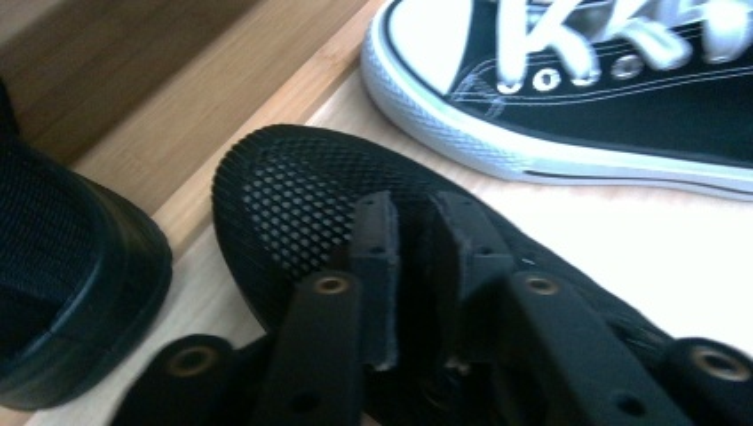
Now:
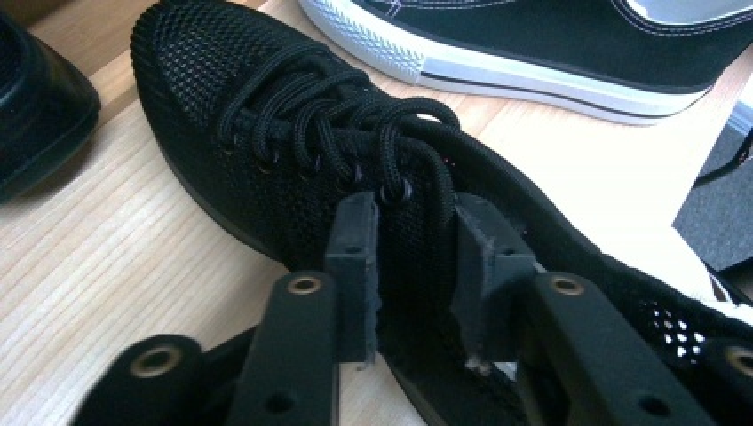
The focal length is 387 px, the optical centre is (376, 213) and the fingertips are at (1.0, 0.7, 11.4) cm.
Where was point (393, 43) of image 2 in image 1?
[497, 146]
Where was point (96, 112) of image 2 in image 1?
[170, 266]
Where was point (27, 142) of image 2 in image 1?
[105, 335]
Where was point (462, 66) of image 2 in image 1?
[576, 164]
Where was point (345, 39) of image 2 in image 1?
[433, 141]
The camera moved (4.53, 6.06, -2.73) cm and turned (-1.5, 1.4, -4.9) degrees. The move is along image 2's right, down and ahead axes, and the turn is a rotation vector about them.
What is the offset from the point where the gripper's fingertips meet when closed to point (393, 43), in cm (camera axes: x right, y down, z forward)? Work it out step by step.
Match in image 1: (497, 146)
Lens distortion: small
Corrected for the turn = (497, 146) rotated by (1.5, -1.4, 4.9) degrees = (493, 146)
Parallax in y = 146 − 43 = 103 px
Pixels from centre = 146 − 213 = -67 px
Depth = (focal length × move down − pixels from centre × move ahead) / parallax = (387 × 6.06 − (-67) × (-2.73)) / 103 = (2345.22 − 182.91) / 103 = 2162.31 / 103 = 21.0 cm
Right of the camera = (x − centre x) × depth / focal length = (393 − 376) × 21.0 / 387 = 0.9 cm
Down from the camera = (y − centre y) × depth / focal length = (43 − 213) × 21.0 / 387 = -9.2 cm
From the fingertips = (right, down, depth) − fingertips = (0.9, -9.2, 21.0) − (1.0, 0.7, 11.4) = (-0.1, -9.9, 9.6) cm
Between the fingers? no
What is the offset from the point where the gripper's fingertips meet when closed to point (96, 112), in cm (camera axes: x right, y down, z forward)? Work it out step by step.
Match in image 1: (170, 266)
Lens distortion: small
Corrected for the turn = (170, 266) rotated by (1.5, -1.4, 4.9) degrees = (155, 238)
Parallax in y = 238 − 112 = 126 px
Pixels from centre = 238 − 213 = 25 px
Depth = (focal length × move down − pixels from centre × move ahead) / parallax = (387 × 6.06 − 25 × (-2.73)) / 126 = (2345.22 − (-68.25)) / 126 = 2413.47 / 126 = 19.2 cm
Right of the camera ≈ -14.1 cm
Down from the camera ≈ -5.1 cm
From the fingertips = (right, down, depth) − fingertips = (-14.1, -5.1, 19.2) − (1.0, 0.7, 11.4) = (-15.1, -5.8, 7.8) cm
Between the fingers? no
